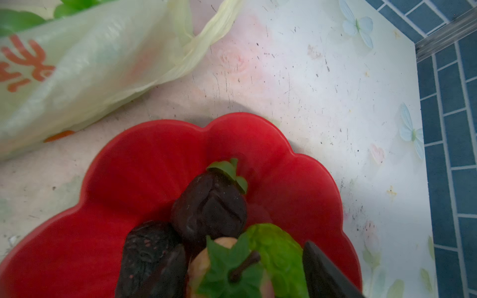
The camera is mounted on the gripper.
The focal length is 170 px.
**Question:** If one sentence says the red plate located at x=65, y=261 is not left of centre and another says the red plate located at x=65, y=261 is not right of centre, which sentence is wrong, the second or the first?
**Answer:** The first

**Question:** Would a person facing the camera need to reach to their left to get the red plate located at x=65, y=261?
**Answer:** No

